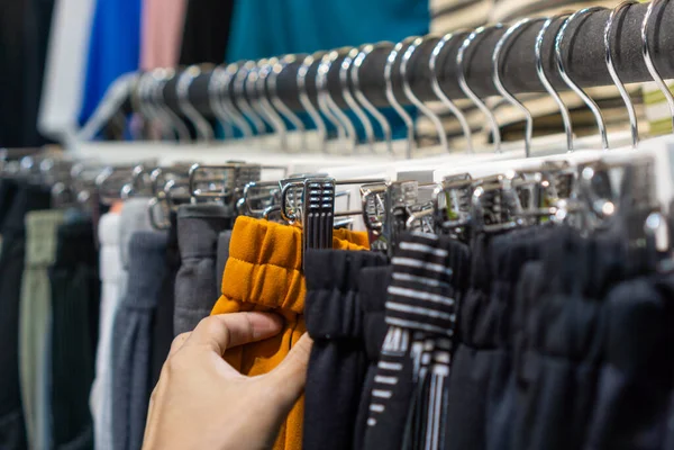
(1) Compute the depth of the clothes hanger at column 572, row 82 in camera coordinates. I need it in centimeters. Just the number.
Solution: 79.4
